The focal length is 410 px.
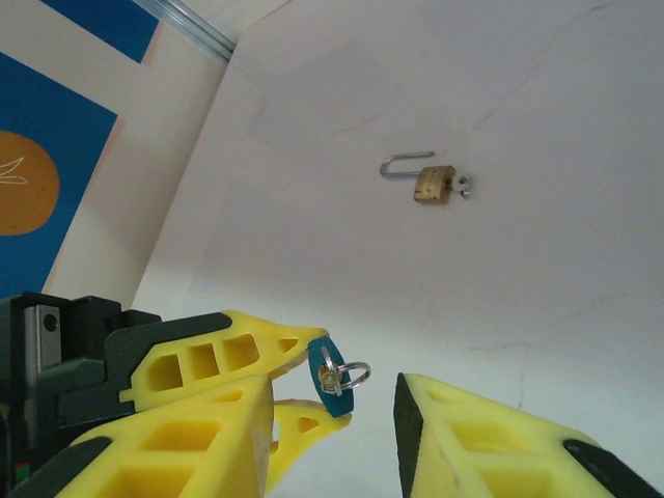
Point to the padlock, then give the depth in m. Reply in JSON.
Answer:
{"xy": [331, 379], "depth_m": 0.126}

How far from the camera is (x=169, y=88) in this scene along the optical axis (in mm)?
786

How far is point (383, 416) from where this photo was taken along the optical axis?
0.292 metres

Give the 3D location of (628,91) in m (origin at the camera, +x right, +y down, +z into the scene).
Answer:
(0.186, -0.098, 0.252)

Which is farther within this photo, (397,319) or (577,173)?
(397,319)

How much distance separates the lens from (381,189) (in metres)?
0.375

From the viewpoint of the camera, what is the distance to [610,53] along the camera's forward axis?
0.879ft

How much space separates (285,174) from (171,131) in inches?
16.10

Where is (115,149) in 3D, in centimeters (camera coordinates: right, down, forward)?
(-38.5, -17.8, 72.8)

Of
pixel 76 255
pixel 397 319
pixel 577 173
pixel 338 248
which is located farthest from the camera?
pixel 76 255

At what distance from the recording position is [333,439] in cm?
31.5

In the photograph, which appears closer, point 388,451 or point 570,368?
point 570,368

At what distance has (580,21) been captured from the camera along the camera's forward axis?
0.957 feet

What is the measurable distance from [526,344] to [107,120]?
756 mm

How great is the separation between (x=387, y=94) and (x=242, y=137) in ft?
0.945

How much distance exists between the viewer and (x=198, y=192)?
67.9cm

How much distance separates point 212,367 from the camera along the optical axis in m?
0.135

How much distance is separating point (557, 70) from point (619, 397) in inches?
8.77
